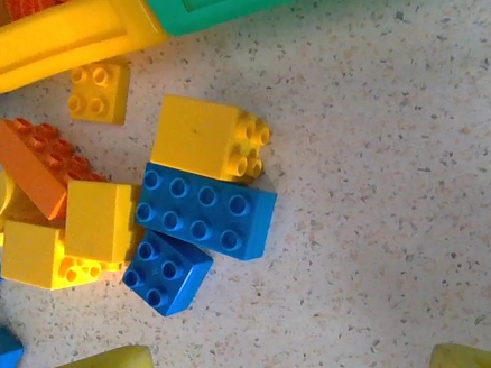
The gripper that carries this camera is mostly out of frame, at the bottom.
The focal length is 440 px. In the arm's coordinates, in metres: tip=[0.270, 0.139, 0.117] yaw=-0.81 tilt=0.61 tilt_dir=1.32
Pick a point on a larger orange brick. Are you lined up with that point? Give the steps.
Larger orange brick: at (37, 157)
Going straight down, the gripper lands at: (376, 293)
Gap right in the picture ≈ -0.167 m
Gap up in the picture ≈ 0.067 m
Picture right, in the arm's axes = (cos(yaw), sin(yaw)) = (cos(-0.81), sin(-0.81)) = (0.689, -0.724)
Picture up, in the arm's axes = (-sin(yaw), cos(yaw)) = (0.724, 0.689)
Move = gap right × picture right + gap up × picture up = -0.167 × (0.689, -0.724) + 0.067 × (0.724, 0.689) = (-0.067, 0.167) m
Goal = tip + move = (0.270, 0.139) + (-0.067, 0.167) = (0.203, 0.306) m
Length of the move = √((-0.067)² + 0.167²) = 0.180 m
Lined up (within 0.02 m)? 0.180 ≥ 0.02, so no
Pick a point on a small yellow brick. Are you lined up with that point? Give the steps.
Small yellow brick: at (213, 140)
Going straight down, the gripper lands at: (376, 293)
Gap right in the picture ≈ -0.062 m
Gap up in the picture ≈ 0.067 m
Picture right, in the arm's axes = (cos(yaw), sin(yaw)) = (cos(-0.81), sin(-0.81)) = (0.689, -0.724)
Picture up, in the arm's axes = (-sin(yaw), cos(yaw)) = (0.724, 0.689)
Move = gap right × picture right + gap up × picture up = -0.062 × (0.689, -0.724) + 0.067 × (0.724, 0.689) = (0.006, 0.091) m
Goal = tip + move = (0.270, 0.139) + (0.006, 0.091) = (0.276, 0.230) m
Length of the move = √(0.006² + 0.091²) = 0.091 m
Lined up (within 0.02 m)? 0.091 ≥ 0.02, so no
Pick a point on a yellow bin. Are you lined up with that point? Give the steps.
Yellow bin: at (2, 54)
Going straight down, the gripper lands at: (376, 293)
Gap right in the picture ≈ -0.177 m
Gap up in the picture ≈ 0.119 m
Picture right, in the arm's axes = (cos(yaw), sin(yaw)) = (cos(-0.81), sin(-0.81)) = (0.689, -0.724)
Picture up, in the arm's axes = (-sin(yaw), cos(yaw)) = (0.724, 0.689)
Move = gap right × picture right + gap up × picture up = -0.177 × (0.689, -0.724) + 0.119 × (0.724, 0.689) = (-0.036, 0.210) m
Goal = tip + move = (0.270, 0.139) + (-0.036, 0.210) = (0.234, 0.349) m
Length of the move = √((-0.036)² + 0.210²) = 0.213 m
Lined up (within 0.02 m)? 0.213 ≥ 0.02, so no
